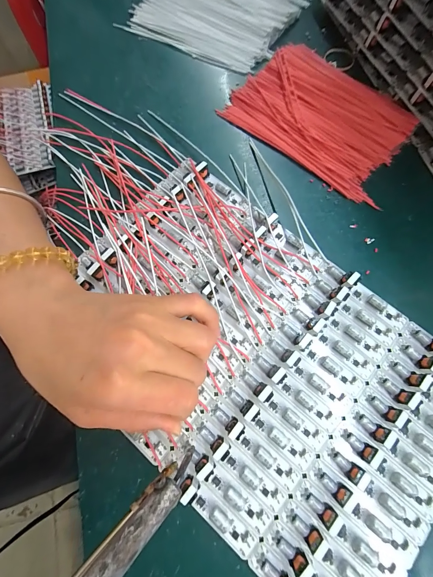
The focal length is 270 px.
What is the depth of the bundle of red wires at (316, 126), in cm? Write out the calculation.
Endpoints: (222, 109), (378, 208)
Real size ≈ 17.0 cm
Apparent size = sqrt((378 - 222)^2 + (208 - 109)^2) = 185 px
Depth = focal length * real size / apparent size = 270 * 17.0 / 185 = 24.8 cm
